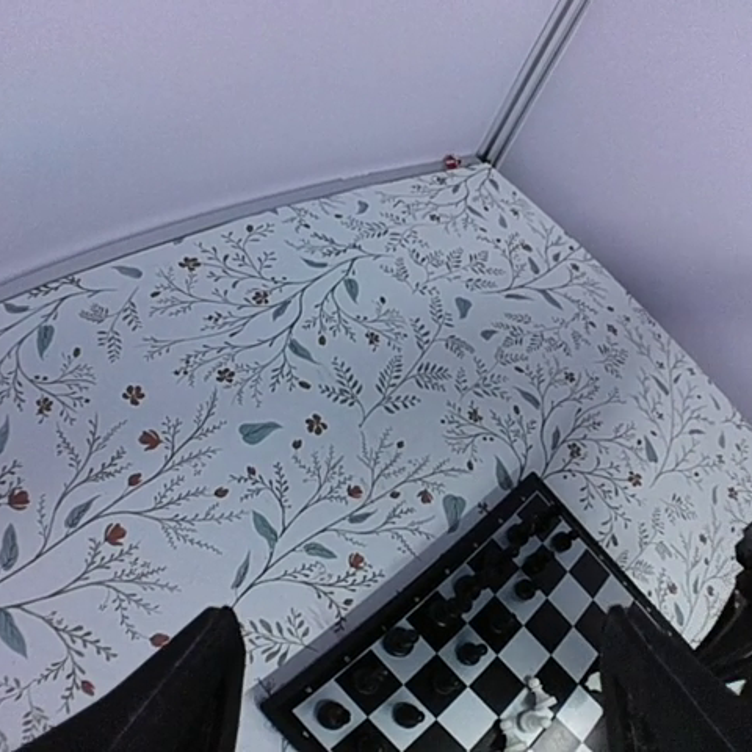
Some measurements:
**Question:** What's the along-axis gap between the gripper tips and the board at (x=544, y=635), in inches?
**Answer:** Around 6.6in

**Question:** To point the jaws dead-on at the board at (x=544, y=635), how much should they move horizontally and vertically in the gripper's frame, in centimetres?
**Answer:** 8.9cm to the right, then 23.6cm down

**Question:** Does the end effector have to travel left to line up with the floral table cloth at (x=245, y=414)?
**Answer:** Yes

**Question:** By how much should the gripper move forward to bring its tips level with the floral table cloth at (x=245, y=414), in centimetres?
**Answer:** Around 27.1cm

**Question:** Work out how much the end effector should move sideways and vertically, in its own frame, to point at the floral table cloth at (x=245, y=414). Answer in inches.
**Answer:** 5.2in to the left, then 4.3in down

